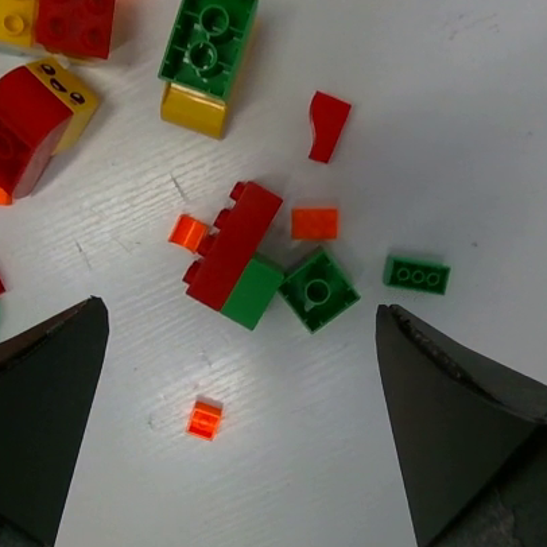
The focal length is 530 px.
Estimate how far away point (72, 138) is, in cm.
26.7
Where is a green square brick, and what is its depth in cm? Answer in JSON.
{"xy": [319, 286], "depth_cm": 27.3}
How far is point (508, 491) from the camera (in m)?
0.071
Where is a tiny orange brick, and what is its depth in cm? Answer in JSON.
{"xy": [204, 421], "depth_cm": 29.2}
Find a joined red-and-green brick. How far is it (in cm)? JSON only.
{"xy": [233, 253], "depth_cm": 25.5}
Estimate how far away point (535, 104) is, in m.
0.274
